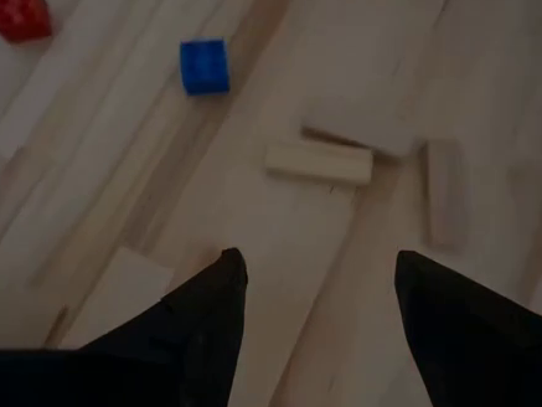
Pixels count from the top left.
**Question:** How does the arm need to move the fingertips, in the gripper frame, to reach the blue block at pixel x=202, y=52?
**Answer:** left by 71 mm, up by 59 mm, forward by 202 mm

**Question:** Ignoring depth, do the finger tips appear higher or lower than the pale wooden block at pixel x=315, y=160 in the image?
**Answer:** lower

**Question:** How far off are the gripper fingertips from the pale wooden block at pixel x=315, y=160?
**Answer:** 172 mm

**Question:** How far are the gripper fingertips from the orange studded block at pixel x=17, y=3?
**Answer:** 309 mm

